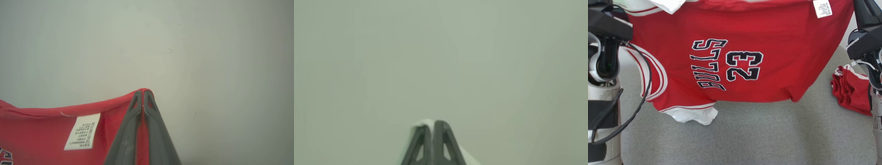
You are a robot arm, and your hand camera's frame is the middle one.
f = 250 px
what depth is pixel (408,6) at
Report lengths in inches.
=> I'd estimate 19.4 in.
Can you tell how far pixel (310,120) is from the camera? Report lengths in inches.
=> 15.6 in or so.
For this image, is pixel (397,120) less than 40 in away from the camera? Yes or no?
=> yes
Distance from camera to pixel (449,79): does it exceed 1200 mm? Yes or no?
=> no
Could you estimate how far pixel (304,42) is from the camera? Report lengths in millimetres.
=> 400 mm or so.
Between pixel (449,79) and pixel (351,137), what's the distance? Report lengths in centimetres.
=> ~22.4 cm
